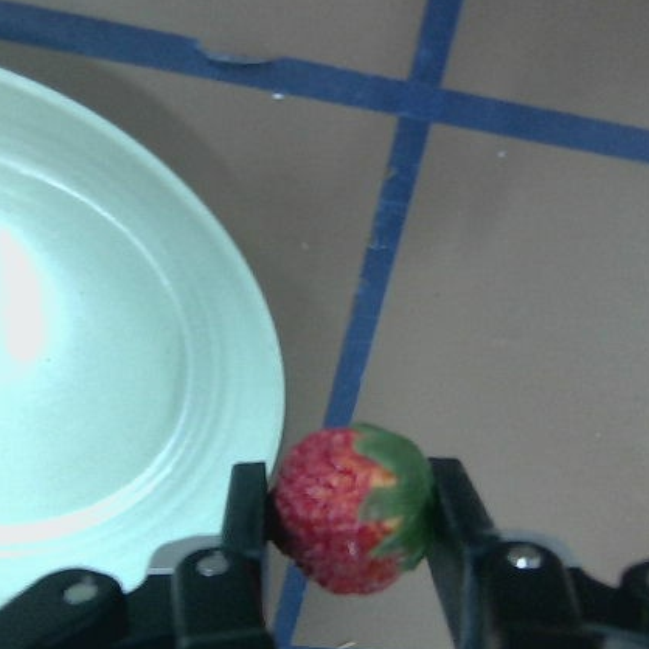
Robot, how far forward along the tool axis is the plate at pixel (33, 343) from your fingertips? Answer: 4.7 cm
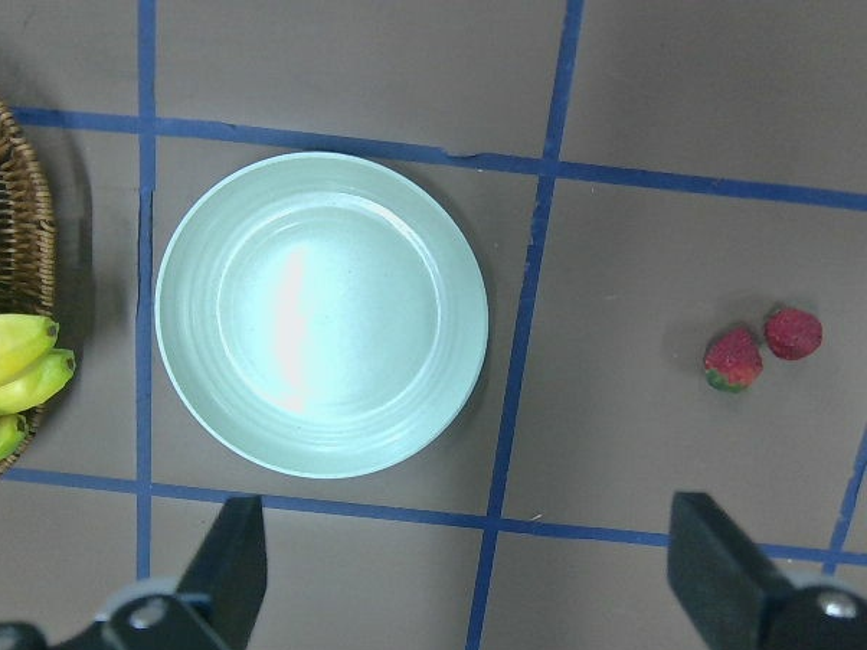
Robot, how far forward along the tool axis is the plate at pixel (321, 291) from your fingertips? Answer: 26.1 cm
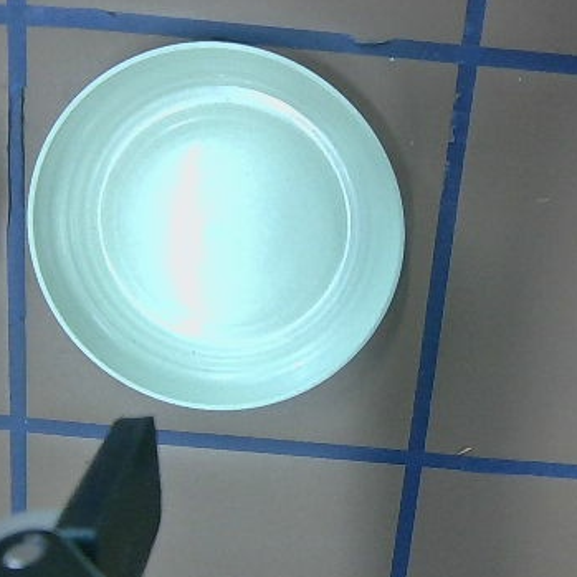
Robot, how far forward along the tool axis is the plate at pixel (215, 220) from your fingertips? Answer: 26.5 cm
